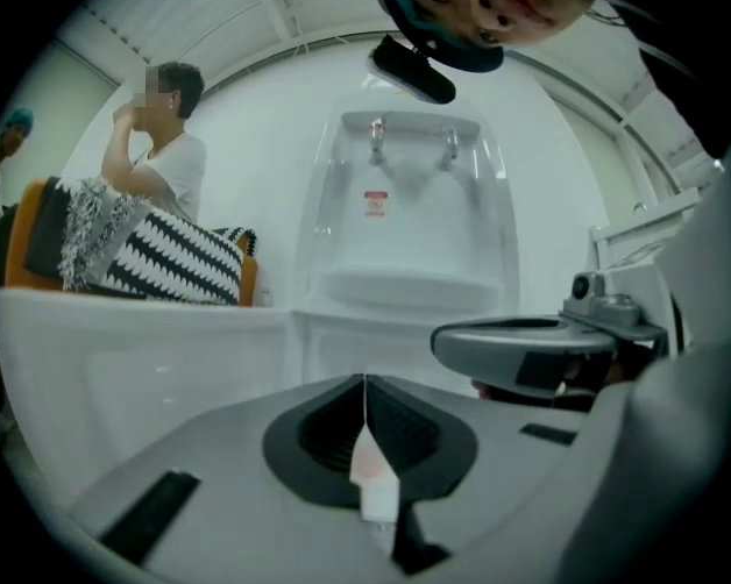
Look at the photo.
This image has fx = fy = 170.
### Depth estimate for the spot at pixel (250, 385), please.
19.3cm

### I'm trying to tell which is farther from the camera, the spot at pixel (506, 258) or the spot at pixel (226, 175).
The spot at pixel (226, 175)

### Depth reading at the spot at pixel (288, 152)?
62.8cm

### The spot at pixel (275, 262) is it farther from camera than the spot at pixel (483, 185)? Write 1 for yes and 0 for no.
1

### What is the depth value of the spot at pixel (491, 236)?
22.3cm

